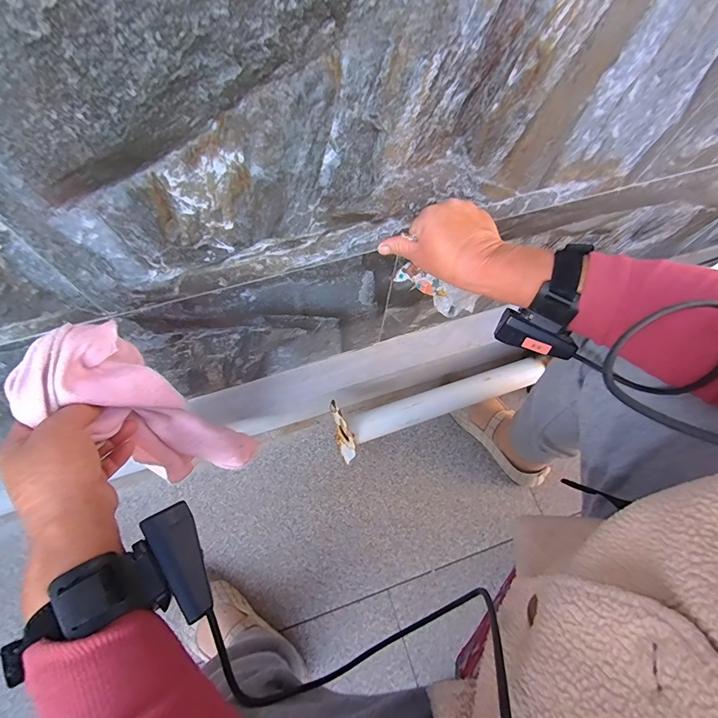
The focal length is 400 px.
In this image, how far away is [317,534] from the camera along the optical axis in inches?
27.38

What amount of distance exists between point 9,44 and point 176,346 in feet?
1.074

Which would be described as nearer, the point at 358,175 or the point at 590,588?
the point at 590,588

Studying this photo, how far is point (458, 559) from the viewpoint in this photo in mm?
692

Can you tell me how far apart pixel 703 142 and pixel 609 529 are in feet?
1.531

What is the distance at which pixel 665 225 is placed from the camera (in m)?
0.631

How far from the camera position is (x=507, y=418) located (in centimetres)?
70.3

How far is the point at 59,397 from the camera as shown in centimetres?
28.6

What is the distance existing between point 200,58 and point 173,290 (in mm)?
215

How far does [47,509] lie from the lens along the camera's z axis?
0.229m

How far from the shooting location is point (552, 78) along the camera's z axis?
0.992 feet

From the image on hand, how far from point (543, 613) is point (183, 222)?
1.177 feet

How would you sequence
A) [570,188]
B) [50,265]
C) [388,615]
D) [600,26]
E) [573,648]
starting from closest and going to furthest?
1. [573,648]
2. [600,26]
3. [50,265]
4. [570,188]
5. [388,615]

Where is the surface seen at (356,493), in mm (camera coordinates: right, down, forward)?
(-5, 243, 721)

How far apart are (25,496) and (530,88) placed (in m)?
0.439

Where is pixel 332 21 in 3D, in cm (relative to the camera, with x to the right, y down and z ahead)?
(-1.5, -18.6, 22.0)

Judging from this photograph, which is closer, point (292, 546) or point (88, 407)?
point (88, 407)

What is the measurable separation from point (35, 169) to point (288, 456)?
0.584 m

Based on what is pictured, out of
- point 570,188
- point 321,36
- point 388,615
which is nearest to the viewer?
point 321,36

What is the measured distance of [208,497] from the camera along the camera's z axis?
2.333 ft

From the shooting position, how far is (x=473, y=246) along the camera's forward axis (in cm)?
35.4

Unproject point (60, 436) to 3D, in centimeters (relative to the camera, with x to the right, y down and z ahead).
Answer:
(-18.8, 4.9, 25.1)
